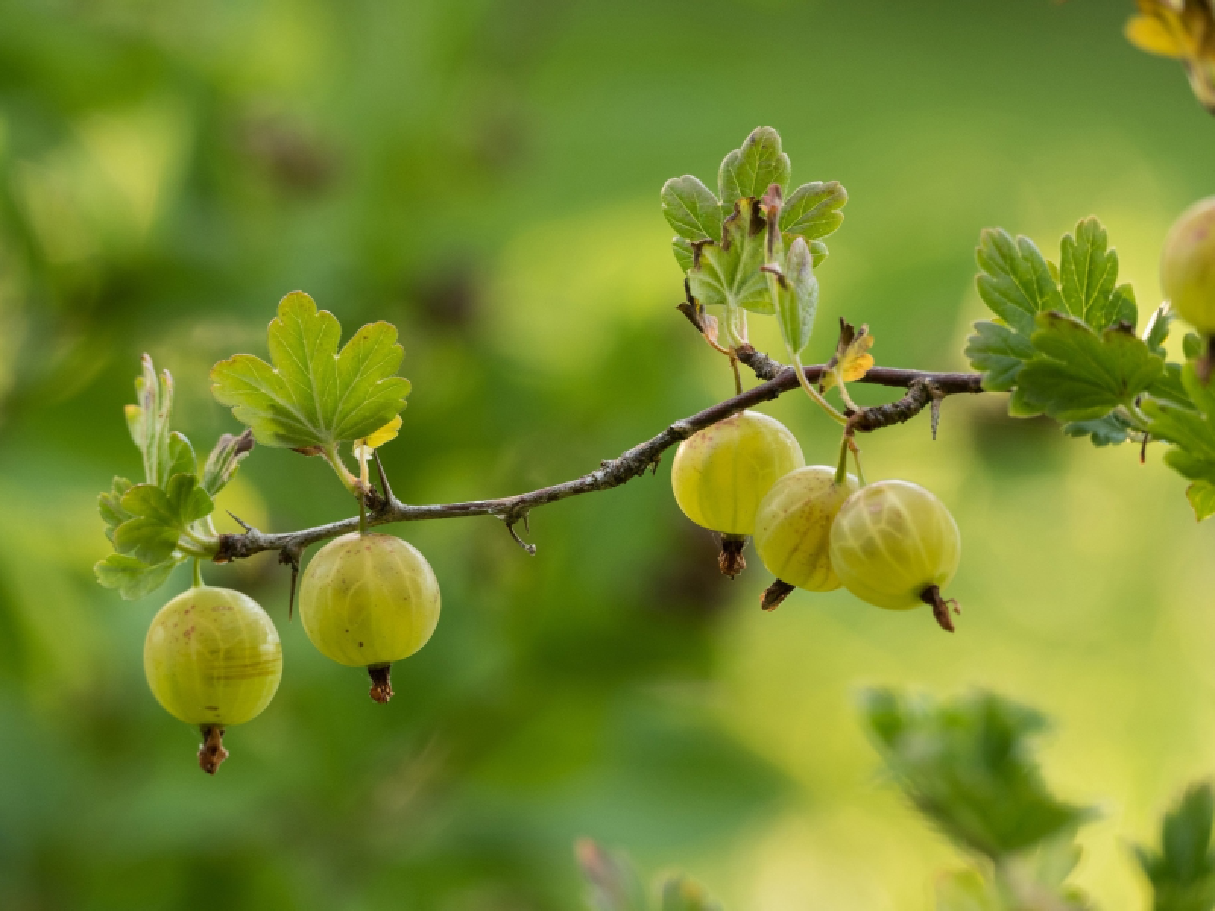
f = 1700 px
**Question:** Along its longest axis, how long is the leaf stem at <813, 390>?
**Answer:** It comes to about 11 millimeters.

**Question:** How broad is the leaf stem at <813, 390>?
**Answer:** Just about 1 millimeter.

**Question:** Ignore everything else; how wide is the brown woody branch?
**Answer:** The brown woody branch: about 3 millimeters.

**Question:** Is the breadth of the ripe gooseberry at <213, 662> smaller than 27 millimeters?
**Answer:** yep

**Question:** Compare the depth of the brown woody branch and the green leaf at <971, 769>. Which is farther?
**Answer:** The green leaf is more distant.

